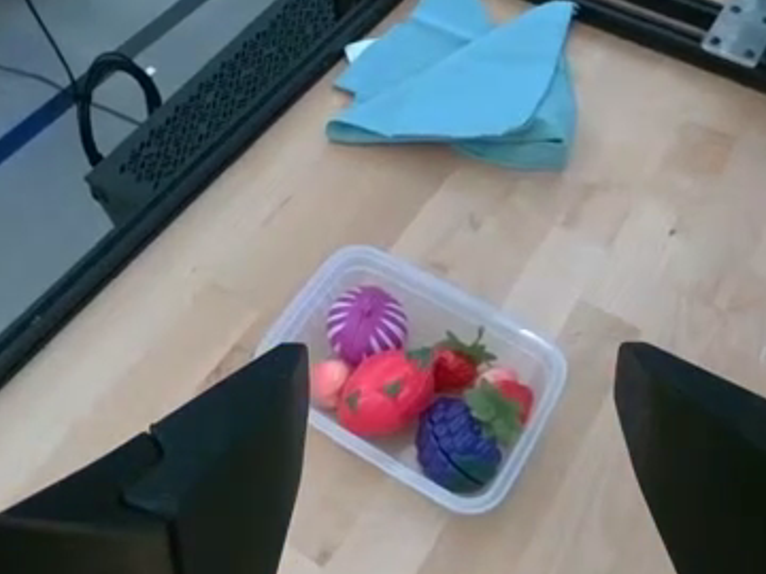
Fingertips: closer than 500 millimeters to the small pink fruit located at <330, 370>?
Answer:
yes
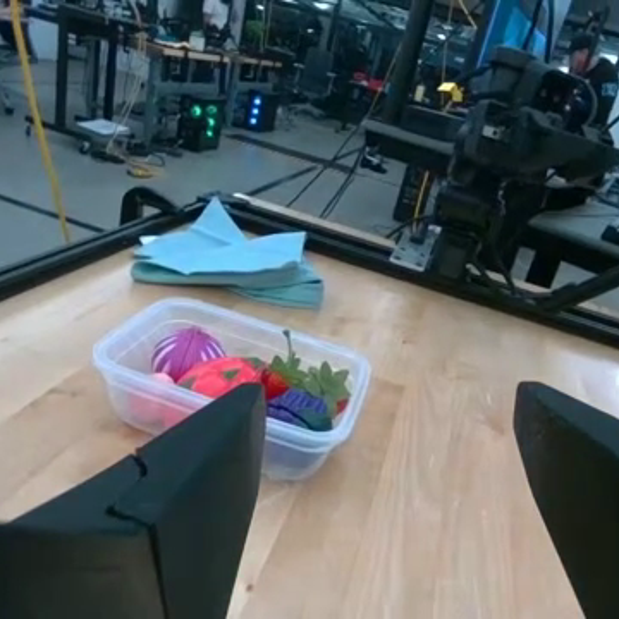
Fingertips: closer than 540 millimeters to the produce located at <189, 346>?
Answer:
yes
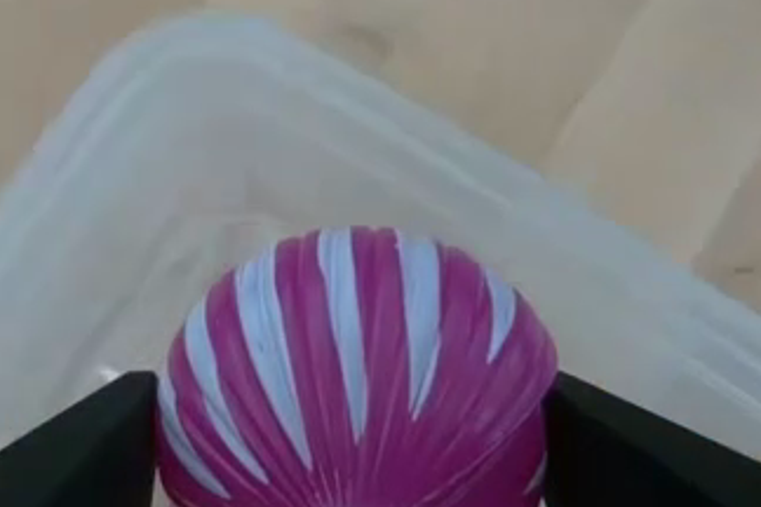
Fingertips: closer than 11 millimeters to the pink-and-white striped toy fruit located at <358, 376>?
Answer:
no
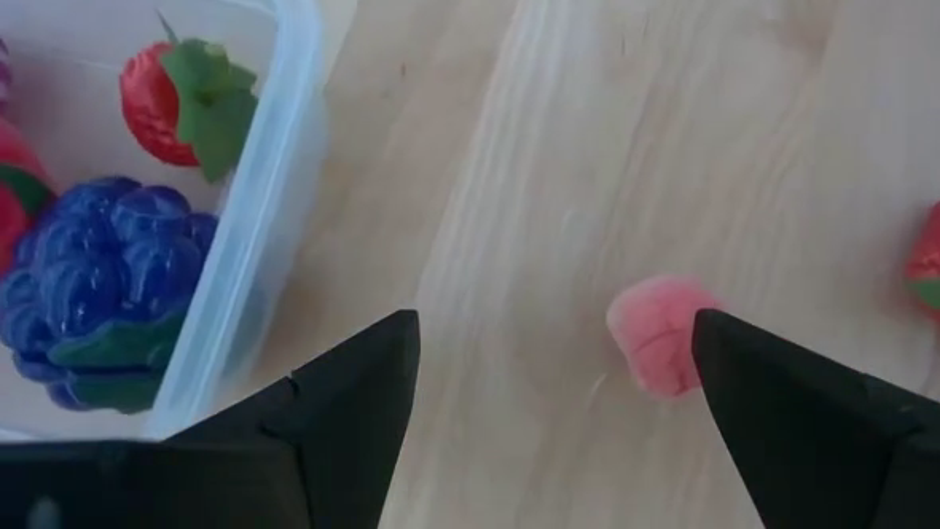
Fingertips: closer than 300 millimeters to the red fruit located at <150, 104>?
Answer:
yes
